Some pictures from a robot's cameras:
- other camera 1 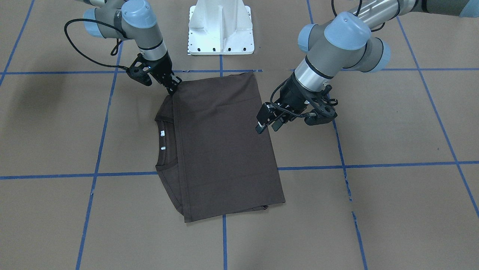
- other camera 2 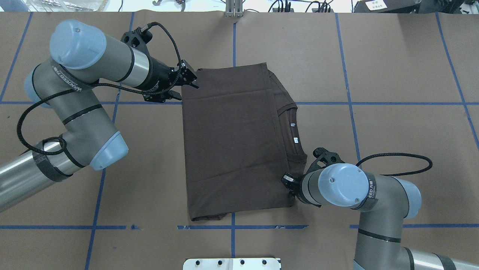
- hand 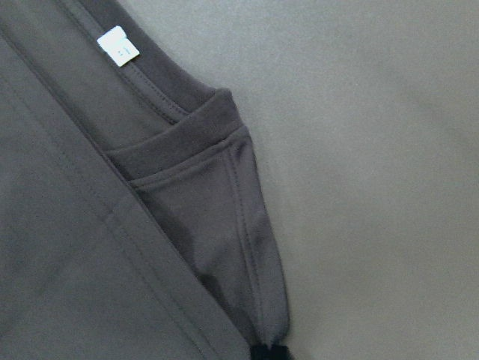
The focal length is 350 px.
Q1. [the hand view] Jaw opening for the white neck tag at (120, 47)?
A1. 13 mm

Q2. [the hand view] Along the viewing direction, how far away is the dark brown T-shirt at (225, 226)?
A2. 160 mm

